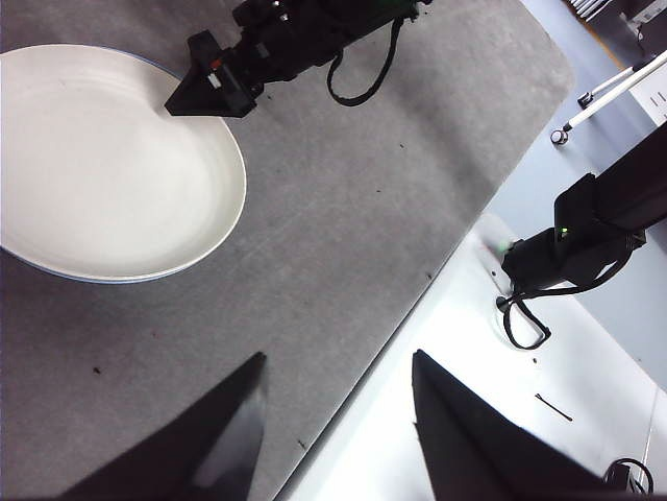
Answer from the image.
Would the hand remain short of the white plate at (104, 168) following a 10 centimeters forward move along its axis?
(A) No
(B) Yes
B
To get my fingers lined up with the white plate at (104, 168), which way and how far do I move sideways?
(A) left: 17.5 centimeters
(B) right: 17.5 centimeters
A
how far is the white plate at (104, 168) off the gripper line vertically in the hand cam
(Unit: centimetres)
up: 0.5 centimeters
